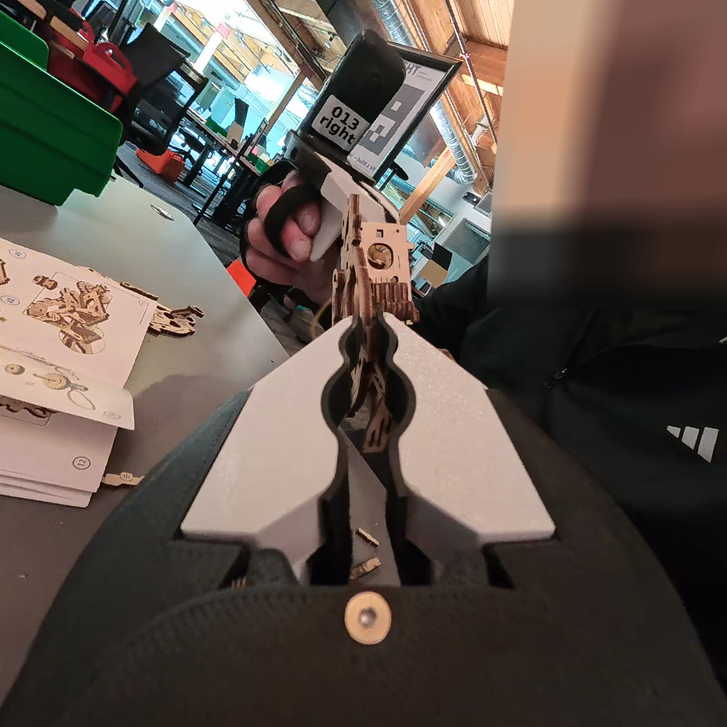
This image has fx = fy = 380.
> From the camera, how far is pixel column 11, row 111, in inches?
Around 11.4 in.
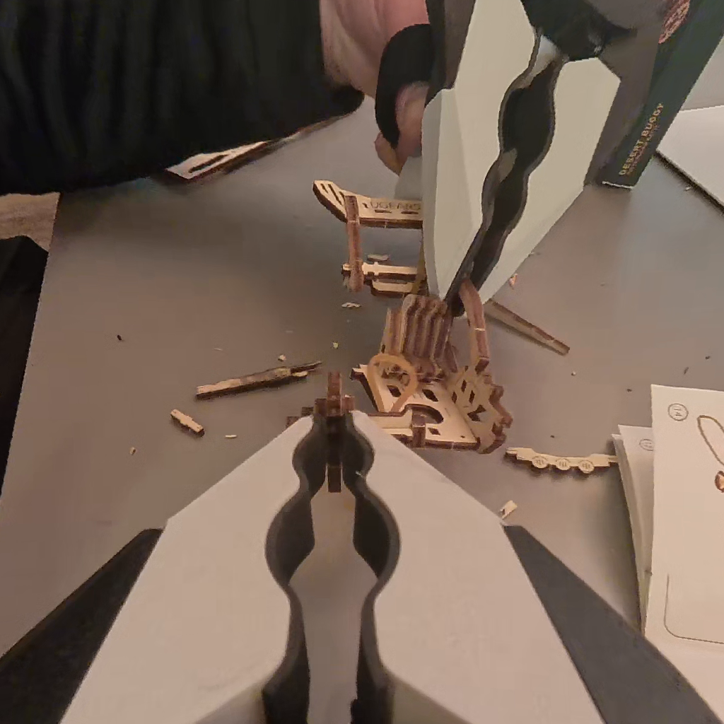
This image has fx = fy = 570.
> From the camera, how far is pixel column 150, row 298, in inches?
Around 12.3 in.
